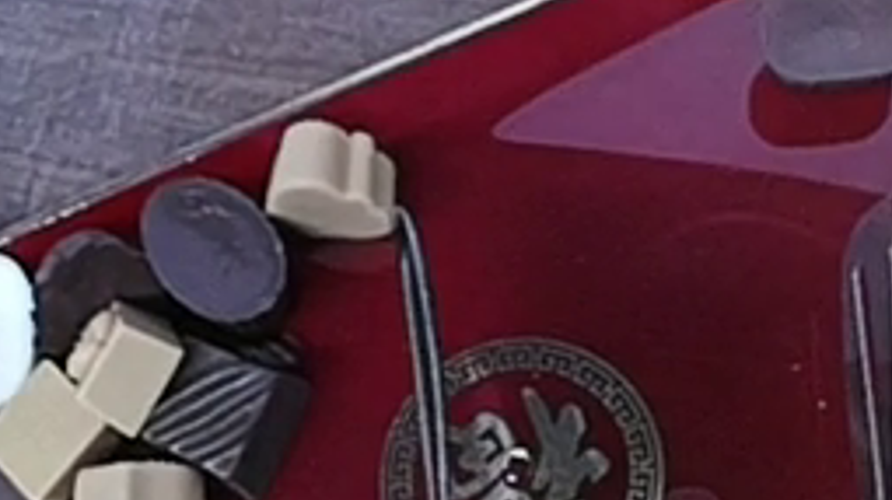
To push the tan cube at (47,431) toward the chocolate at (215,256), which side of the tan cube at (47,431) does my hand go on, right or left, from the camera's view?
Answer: left
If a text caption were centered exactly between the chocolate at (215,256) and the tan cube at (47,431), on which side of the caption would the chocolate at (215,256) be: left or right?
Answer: right
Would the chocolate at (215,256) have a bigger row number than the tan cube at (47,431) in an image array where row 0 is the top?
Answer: no
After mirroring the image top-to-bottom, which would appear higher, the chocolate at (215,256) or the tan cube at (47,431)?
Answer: the tan cube
